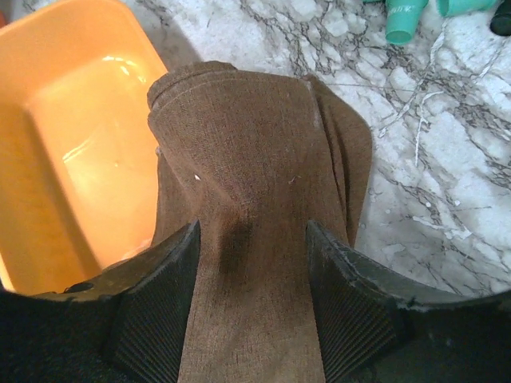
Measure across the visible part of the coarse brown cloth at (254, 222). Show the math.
Actual span ≈ 16.1 cm
Edge pixels: (156, 222), (358, 222)
Span in pixels = 358 - 156 = 202 px
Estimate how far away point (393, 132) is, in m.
0.277
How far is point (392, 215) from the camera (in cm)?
26.0
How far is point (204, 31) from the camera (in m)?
0.316
